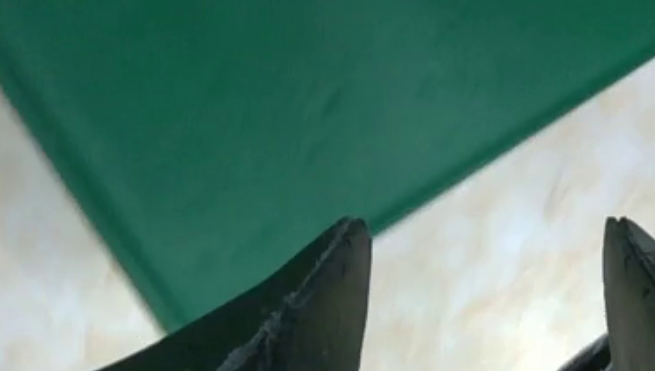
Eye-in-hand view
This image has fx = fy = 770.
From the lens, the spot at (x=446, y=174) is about 10.7 inches away.
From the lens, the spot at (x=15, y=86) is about 9.0 inches away.
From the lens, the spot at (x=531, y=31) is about 10.6 inches away.
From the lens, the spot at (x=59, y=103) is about 9.1 inches away.
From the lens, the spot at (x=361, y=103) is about 10.1 inches away.
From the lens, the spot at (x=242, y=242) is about 10.0 inches away.
